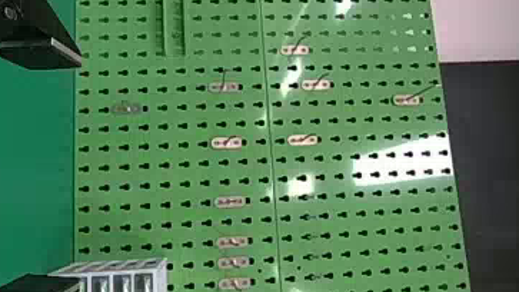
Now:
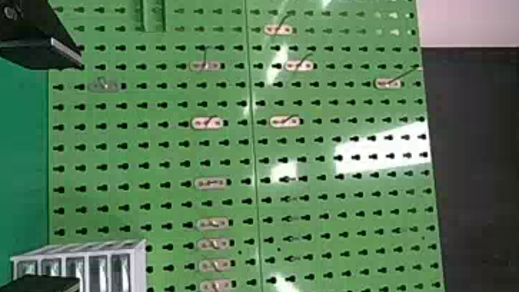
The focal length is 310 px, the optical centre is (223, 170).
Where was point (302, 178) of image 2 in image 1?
[321, 195]
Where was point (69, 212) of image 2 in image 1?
[93, 231]
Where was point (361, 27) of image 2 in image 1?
[377, 46]
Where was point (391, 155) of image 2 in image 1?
[411, 172]
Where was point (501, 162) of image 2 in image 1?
out of view
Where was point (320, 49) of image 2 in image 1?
[337, 68]
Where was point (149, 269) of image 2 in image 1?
[170, 287]
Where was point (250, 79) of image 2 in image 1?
[268, 99]
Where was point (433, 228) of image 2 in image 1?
[459, 246]
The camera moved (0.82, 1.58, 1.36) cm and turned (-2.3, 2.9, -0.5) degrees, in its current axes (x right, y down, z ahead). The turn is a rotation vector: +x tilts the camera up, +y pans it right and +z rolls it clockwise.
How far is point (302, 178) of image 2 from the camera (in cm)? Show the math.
Match in image 1: (321, 195)
Lens distortion: small
Corrected for the turn = (321, 195) rotated by (2.3, -2.9, 0.5) degrees = (304, 183)
Parallax in y = 183 − 178 = 5 px, too small to triangulate
Depth by eye ≈ 81.5 cm
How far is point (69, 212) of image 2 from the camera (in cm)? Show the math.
Match in image 1: (93, 231)
Lens distortion: small
Corrected for the turn = (93, 231) rotated by (2.3, -2.9, 0.5) degrees = (75, 218)
Parallax in x = 75 − 69 = 6 px, too small to triangulate
Depth by eye ≈ 72.1 cm
